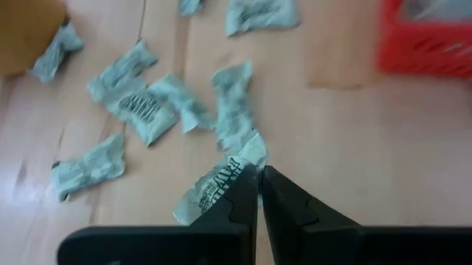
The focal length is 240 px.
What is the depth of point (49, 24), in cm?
20.5
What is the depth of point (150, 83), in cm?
18.3
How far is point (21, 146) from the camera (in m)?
0.190
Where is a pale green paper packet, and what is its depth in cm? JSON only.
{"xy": [256, 14], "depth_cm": 17.9}
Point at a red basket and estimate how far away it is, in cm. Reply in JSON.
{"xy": [425, 48], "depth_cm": 11.2}
